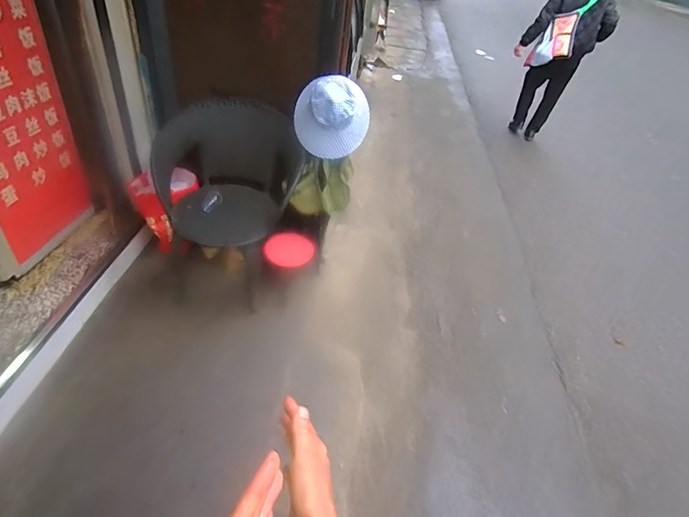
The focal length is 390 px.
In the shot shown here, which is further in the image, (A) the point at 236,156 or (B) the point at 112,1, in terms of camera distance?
(A) the point at 236,156

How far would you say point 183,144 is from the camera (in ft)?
5.053

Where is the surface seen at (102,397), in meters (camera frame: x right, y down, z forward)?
(-0.763, 0.429, 1.227)

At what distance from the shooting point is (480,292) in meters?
2.123

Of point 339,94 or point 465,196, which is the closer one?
point 339,94

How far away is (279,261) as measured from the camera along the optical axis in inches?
68.15

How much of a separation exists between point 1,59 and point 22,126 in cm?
22.2

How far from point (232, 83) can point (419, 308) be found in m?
1.333

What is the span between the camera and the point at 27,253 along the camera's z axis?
1.428 meters

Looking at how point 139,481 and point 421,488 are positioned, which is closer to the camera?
point 139,481

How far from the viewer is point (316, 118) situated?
1377mm

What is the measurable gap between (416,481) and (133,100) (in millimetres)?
1844

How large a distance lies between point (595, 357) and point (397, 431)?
94.3 centimetres

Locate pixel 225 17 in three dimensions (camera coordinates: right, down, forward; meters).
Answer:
(-0.449, -0.908, 1.382)

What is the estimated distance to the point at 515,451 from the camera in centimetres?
155.5

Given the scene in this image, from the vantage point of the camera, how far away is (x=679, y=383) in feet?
5.243

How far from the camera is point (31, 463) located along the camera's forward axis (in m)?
1.080

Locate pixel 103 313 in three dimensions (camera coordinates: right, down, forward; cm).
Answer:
(-103.8, 22.8, 165.4)

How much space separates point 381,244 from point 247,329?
93.1cm

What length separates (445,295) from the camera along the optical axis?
6.567 feet

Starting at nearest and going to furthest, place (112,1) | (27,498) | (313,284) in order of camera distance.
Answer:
(27,498)
(112,1)
(313,284)

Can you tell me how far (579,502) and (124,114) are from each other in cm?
224.1

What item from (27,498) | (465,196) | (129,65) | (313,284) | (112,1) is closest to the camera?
(27,498)
